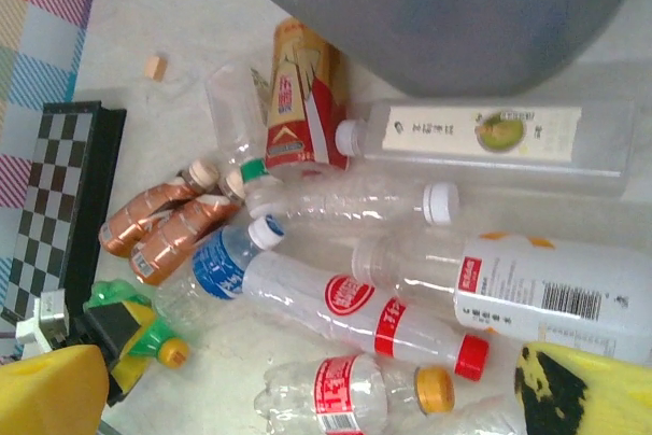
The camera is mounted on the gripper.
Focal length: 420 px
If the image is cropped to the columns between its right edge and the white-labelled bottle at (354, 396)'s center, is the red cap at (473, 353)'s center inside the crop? Yes.
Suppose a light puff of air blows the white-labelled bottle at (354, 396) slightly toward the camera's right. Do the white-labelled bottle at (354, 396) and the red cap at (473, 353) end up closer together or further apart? Closer together.
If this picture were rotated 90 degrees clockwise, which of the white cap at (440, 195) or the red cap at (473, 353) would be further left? The red cap.
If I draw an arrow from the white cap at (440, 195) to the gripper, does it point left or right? Left.
